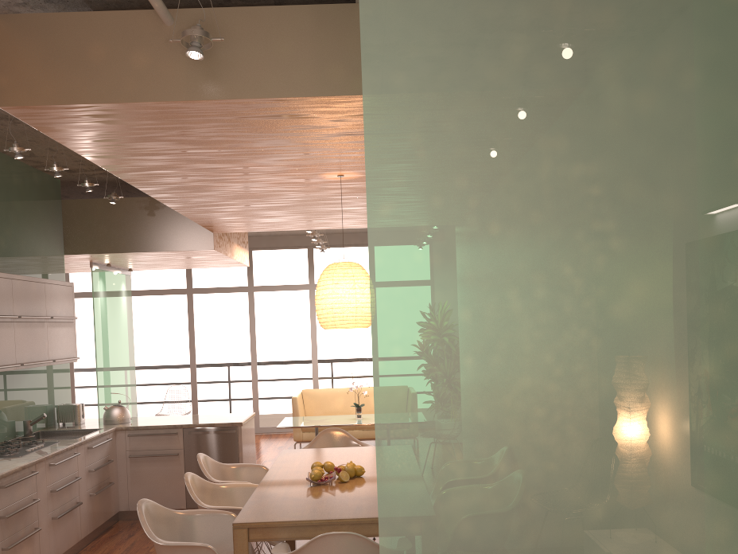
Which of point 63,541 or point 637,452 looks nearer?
point 637,452

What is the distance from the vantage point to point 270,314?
11.8m

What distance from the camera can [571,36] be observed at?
212cm

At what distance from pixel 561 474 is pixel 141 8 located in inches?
119

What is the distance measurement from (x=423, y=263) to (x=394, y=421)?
0.47 metres

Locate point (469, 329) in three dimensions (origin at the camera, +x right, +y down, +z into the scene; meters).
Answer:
(0.30, 0.15, 2.06)

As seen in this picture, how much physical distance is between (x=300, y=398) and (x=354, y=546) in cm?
711

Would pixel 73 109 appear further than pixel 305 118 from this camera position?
No

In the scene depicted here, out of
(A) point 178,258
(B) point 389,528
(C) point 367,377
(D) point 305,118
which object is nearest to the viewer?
(B) point 389,528

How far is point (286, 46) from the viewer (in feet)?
10.5

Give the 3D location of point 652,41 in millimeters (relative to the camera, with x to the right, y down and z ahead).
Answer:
(831, -684, 2119)

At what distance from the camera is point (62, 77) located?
319 centimetres

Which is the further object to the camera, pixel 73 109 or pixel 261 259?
pixel 261 259

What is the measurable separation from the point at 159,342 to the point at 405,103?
10.4 meters

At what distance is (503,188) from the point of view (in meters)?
2.09

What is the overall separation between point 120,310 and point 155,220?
2.14 m

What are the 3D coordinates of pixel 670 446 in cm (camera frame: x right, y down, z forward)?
(90, 50, 204)

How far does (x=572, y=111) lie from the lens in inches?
82.9

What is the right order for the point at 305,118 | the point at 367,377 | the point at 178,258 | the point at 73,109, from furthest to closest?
the point at 367,377, the point at 178,258, the point at 305,118, the point at 73,109

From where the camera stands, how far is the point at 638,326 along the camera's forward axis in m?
2.06

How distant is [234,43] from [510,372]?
78.7 inches

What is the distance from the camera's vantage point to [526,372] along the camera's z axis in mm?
2054

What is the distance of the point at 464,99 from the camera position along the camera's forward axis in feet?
6.92
